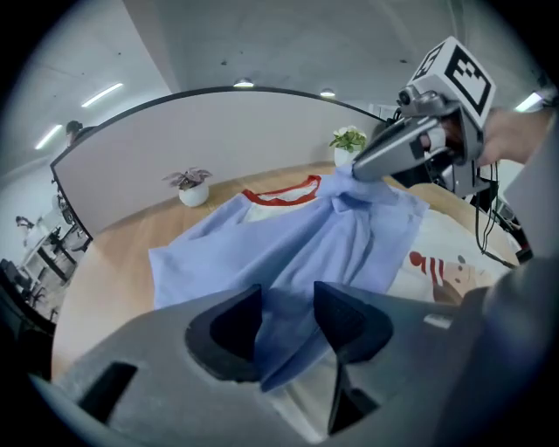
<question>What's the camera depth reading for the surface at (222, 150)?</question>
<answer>30.7 cm</answer>
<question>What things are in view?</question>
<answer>Clothing, potted plants, a table, grippers, a partition, ceiling lights</answer>
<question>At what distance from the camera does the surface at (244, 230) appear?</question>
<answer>17.0 cm</answer>
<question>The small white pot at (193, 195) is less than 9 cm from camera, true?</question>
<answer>no</answer>
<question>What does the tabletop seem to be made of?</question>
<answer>It seems to be made of light wood or a wood-look material.</answer>
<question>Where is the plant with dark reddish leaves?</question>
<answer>It is in a white pot on the table, next to the low partition.</answer>
